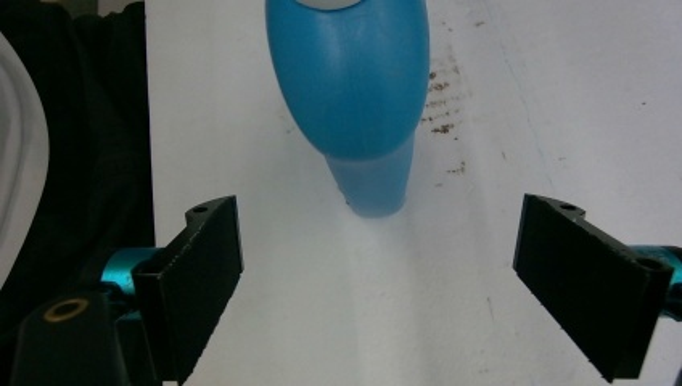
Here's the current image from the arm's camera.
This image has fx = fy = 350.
1. how far away is the bottle at column 359, row 97 from the camera in this shot
Round it.
10 cm
2. What's the distance from my viewpoint to point column 520, row 353? Round it.
22 cm
3. What's the camera depth reading for point column 557, row 132? Round it.
25 cm
4. How far is point column 324, row 184 from me, looking through this camera? Round it.
27 cm
5. Is point column 359, row 203 further back in the scene than point column 216, row 251?
yep
6. Please estimate how far the bottle at column 359, row 97 lies from point column 324, row 184. Round it.
17 cm
7. How far off is point column 560, row 150 from whoever took this picture? Round it.
25 cm
